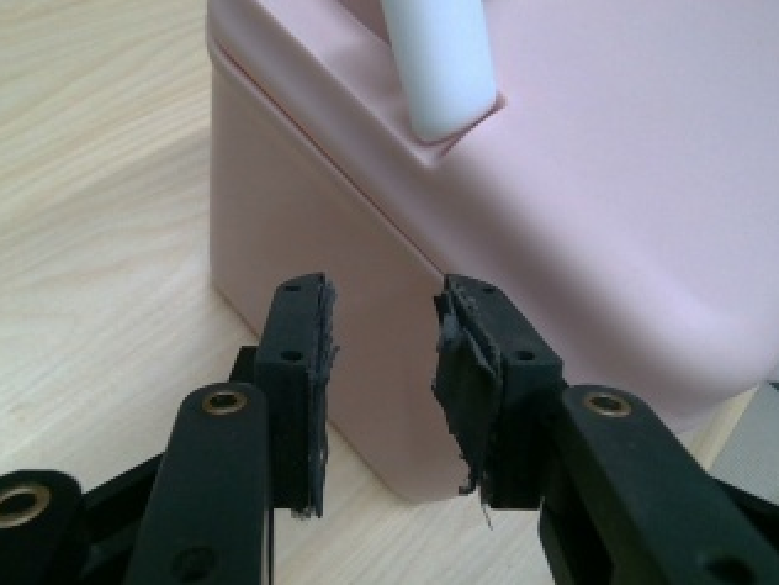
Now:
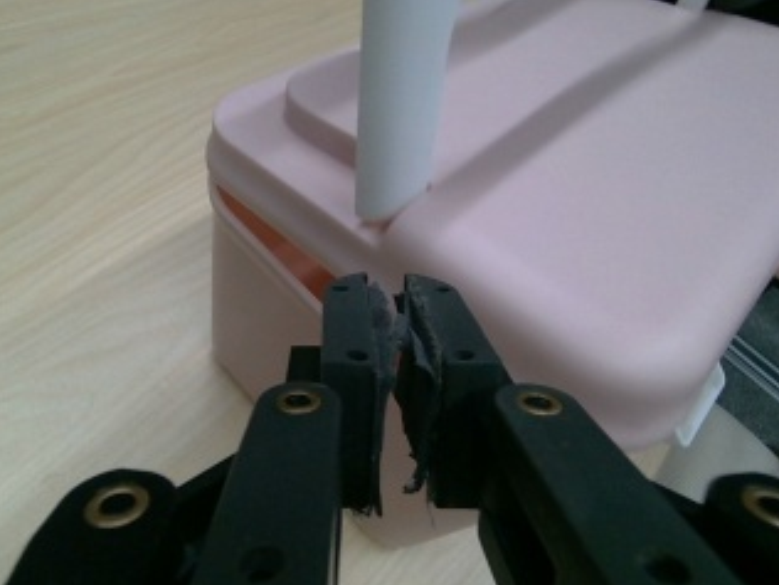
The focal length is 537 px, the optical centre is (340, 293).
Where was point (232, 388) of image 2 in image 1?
[237, 322]
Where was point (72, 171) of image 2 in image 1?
[70, 73]
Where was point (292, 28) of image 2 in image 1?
out of view
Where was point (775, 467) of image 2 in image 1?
out of view
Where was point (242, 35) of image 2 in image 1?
out of view
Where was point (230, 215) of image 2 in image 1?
[242, 78]
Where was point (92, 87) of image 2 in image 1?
out of view
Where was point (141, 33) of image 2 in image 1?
out of view
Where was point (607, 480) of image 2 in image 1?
on the gripper
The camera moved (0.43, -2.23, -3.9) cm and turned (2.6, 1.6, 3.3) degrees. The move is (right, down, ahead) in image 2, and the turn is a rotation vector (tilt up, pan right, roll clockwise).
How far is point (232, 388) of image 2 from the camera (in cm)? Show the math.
In image 1: (237, 322)
Lens distortion: small
Corrected for the turn = (237, 322) rotated by (-2.6, -1.6, -3.3) degrees = (224, 353)
Disparity in y = 353 - 388 = -35 px
Pixels from centre = 353 - 293 = 60 px
Depth = (focal length × move down - pixels from centre × move ahead) / disparity = (537 × (-2.23) - 60 × (-3.9)) / (-35) = (-1197.51 - (-234)) / (-35) = -963.51 / (-35) = 27.5 cm
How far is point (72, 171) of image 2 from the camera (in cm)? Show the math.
In image 1: (70, 73)
Lens distortion: small
Corrected for the turn = (70, 73) rotated by (-2.6, -1.6, -3.3) degrees = (44, 114)
Disparity in y = 114 - 171 = -57 px
Pixels from centre = 114 - 293 = -179 px
Depth = (focal length × move down - pixels from centre × move ahead) / disparity = (537 × (-2.23) - (-179) × (-3.9)) / (-57) = (-1197.51 - 698.1) / (-57) = -1895.61 / (-57) = 33.3 cm
